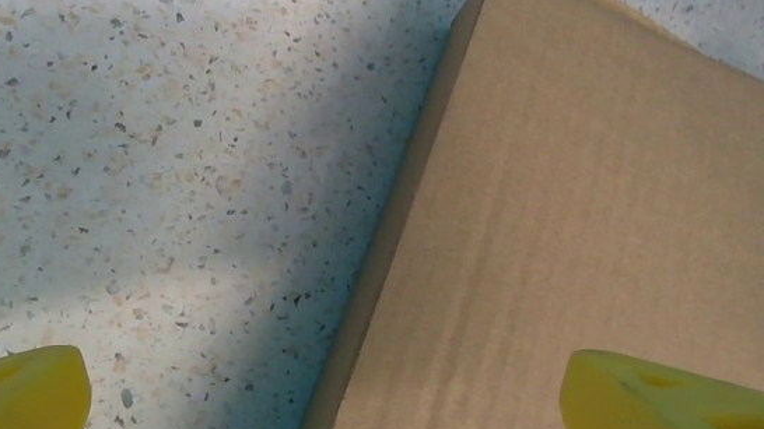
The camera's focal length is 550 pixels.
Q1. lateral offset of the box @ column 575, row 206 from the end effector's fingertips. Roughly is fine.
A1. right: 78 millimetres

Q2. Approach-axis distance from fingertips to the box, please. Roughly is fine.
A2. 80 millimetres

